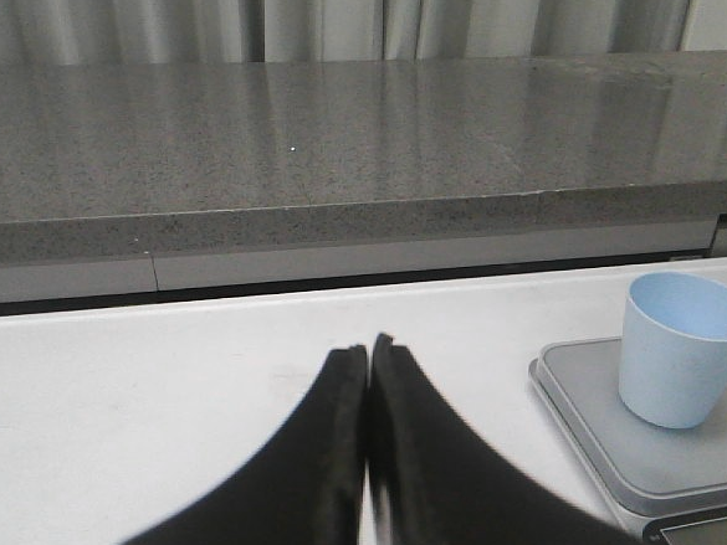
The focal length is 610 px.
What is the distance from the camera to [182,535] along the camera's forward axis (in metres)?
0.062

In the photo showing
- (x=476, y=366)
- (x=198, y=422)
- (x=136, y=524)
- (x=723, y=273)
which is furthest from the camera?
(x=723, y=273)

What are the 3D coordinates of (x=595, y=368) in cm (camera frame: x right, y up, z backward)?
(17.2, -7.0, -45.5)

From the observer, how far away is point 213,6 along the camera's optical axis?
1033mm

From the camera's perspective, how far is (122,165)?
64.1 centimetres

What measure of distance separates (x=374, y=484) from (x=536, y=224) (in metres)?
0.532

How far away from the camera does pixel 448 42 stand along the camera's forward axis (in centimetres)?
113.9

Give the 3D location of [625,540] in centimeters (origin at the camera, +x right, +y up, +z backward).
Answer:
(2.6, -2.6, -6.2)

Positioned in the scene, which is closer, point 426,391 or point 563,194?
point 426,391

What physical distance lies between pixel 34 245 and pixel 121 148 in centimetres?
18.6

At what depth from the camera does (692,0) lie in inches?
45.14

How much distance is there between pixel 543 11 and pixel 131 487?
1087 millimetres

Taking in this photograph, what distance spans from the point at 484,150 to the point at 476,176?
0.272 feet

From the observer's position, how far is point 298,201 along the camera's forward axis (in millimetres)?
569

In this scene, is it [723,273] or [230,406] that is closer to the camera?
[230,406]

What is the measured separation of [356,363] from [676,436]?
0.357 meters

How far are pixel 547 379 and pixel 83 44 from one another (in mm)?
956

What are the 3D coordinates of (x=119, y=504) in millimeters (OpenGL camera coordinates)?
(-155, -147, -398)

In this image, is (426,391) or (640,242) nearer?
(426,391)

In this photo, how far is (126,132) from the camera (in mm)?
732

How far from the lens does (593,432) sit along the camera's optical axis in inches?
15.85

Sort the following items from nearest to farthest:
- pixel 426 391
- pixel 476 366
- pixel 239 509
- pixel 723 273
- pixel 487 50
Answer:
1. pixel 239 509
2. pixel 426 391
3. pixel 476 366
4. pixel 723 273
5. pixel 487 50

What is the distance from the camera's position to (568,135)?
73.3cm
